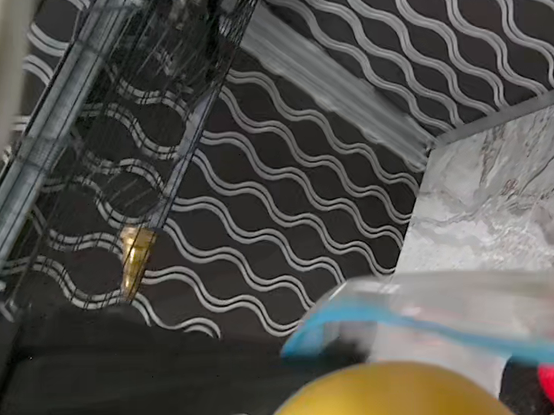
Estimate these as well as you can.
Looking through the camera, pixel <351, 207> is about 70.9 centimeters away.
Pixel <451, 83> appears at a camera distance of 62.1 centimeters.
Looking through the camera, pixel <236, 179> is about 65.8 centimeters away.
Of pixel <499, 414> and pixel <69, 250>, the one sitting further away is pixel <69, 250>.
